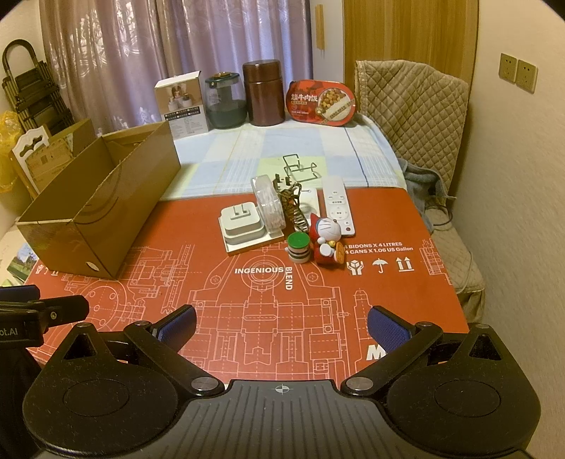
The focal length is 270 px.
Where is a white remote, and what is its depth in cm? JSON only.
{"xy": [336, 201], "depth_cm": 43.2}
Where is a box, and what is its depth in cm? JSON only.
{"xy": [83, 224], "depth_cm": 29.5}
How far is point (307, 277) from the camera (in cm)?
35.1
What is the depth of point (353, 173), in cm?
51.5
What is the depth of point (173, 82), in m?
0.598
